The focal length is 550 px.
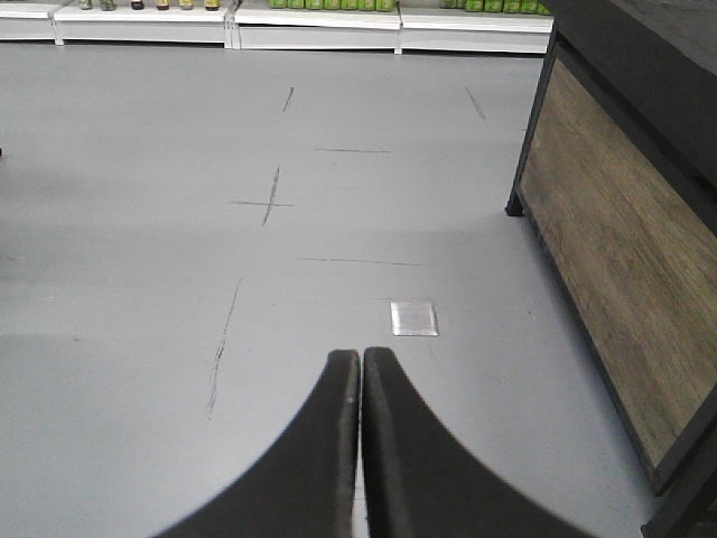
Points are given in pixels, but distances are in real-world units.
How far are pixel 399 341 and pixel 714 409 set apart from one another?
66.9cm

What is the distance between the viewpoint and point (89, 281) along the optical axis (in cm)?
149.7

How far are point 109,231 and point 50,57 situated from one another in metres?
1.75

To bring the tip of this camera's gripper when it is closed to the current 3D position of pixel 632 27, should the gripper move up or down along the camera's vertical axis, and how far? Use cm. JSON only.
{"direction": "up", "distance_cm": 41.7}

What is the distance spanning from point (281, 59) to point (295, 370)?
86.06 inches

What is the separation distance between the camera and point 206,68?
283.6 cm

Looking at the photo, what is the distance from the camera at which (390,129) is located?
2.33m

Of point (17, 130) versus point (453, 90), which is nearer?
point (17, 130)

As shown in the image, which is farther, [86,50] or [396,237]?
[86,50]

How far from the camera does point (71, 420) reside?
115.4cm

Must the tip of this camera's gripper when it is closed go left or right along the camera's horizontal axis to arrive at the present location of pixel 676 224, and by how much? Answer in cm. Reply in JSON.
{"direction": "right", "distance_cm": 53.7}

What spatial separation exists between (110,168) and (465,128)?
141.8 cm

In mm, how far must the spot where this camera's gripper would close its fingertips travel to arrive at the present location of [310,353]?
1192

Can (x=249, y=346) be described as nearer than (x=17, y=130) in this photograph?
Yes

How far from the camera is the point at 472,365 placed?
1288 mm

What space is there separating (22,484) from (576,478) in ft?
3.48

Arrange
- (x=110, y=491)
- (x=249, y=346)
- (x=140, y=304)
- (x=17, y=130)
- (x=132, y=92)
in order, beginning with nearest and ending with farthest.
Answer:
(x=110, y=491)
(x=249, y=346)
(x=140, y=304)
(x=17, y=130)
(x=132, y=92)

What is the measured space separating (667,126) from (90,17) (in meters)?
3.06

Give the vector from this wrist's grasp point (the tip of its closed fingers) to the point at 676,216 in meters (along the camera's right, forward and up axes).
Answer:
(0.537, 0.819, 0.088)

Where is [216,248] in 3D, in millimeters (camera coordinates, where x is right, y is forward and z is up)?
(-408, 1608, 9)

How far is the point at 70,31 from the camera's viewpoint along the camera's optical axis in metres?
3.03

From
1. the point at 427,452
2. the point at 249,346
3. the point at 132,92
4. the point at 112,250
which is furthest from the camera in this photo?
the point at 132,92

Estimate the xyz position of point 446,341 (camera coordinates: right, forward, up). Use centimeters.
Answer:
(22.0, 136.4, -22.2)

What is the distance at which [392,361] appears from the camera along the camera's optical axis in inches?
4.97

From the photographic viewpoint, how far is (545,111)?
155.7cm

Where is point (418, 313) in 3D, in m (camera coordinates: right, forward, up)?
(0.160, 1.443, -0.162)

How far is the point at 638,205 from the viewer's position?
41.58 inches
